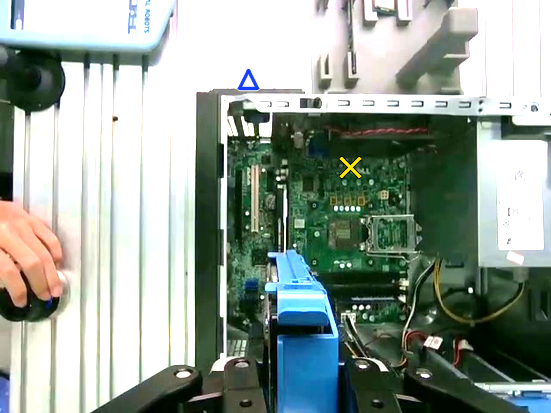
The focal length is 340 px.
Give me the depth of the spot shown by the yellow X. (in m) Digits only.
0.456
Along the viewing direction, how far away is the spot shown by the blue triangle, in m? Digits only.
0.475
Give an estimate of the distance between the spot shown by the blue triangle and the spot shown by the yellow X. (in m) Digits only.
0.187
